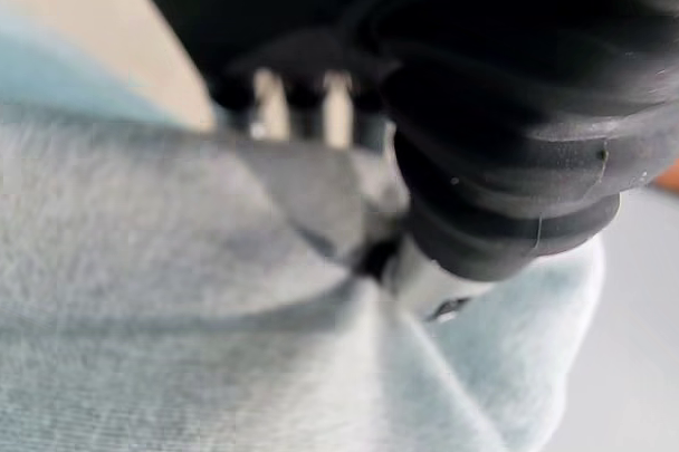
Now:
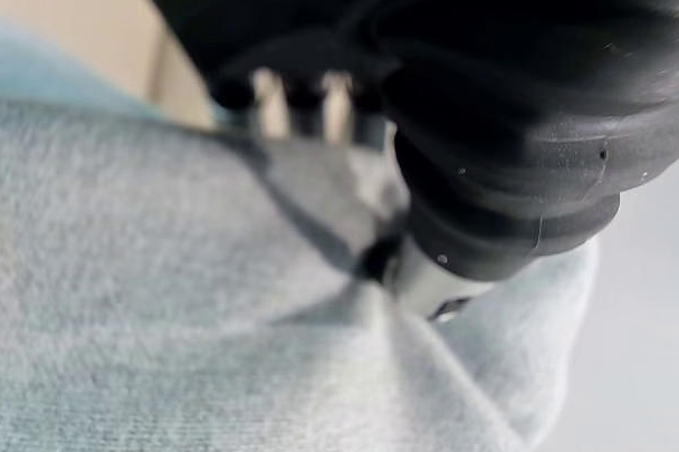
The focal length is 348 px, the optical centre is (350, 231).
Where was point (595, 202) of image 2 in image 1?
on the gripper
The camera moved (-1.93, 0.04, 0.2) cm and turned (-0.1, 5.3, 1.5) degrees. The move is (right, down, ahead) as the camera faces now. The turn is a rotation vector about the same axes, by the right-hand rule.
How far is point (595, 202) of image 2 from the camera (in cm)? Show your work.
Same point in image 1: it moves with the camera, so can't triangulate
Estimated depth: about 6.8 cm
